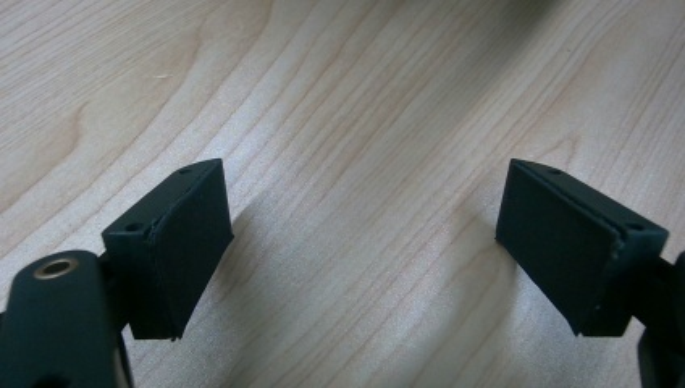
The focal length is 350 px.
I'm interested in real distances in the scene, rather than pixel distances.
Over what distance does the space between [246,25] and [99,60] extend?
0.179ft

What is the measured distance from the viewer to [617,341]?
89 mm

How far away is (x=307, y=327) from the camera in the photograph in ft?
0.30

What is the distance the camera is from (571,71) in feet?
0.42

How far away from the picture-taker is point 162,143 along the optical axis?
0.371 feet

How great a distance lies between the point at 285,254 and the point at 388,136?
0.165 feet

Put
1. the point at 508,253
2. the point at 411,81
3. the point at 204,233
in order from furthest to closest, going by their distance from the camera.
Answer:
the point at 411,81, the point at 508,253, the point at 204,233

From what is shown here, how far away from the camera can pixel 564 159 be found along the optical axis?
0.372ft

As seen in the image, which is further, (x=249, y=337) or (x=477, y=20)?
(x=477, y=20)

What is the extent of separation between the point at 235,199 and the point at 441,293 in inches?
2.59

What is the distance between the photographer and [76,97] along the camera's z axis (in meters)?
0.12

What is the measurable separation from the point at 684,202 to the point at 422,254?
84mm

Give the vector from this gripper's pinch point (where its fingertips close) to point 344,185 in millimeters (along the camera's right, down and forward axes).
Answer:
(-4, 2, 1)

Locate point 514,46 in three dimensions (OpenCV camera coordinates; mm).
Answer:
(65, -56, 132)

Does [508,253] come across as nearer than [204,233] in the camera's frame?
No

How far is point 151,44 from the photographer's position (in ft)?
0.42

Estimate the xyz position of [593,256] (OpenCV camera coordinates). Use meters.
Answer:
(0.047, 0.011, 0.065)

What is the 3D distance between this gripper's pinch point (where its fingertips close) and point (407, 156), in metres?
0.02

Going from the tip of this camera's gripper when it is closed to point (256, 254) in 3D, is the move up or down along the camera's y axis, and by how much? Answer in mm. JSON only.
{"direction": "down", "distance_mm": 22}

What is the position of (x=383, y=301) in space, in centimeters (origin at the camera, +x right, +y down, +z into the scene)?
(1.1, 2.9, 9.5)

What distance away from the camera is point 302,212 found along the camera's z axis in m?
0.10

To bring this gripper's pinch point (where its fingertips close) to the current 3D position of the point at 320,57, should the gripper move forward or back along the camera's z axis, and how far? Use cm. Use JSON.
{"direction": "forward", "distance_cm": 2.1}

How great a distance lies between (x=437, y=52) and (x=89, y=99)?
0.12 m

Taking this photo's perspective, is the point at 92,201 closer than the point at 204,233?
No

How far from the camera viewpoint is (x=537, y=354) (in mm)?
90

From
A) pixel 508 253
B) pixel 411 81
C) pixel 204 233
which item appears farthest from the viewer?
pixel 411 81

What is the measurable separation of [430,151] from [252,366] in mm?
81
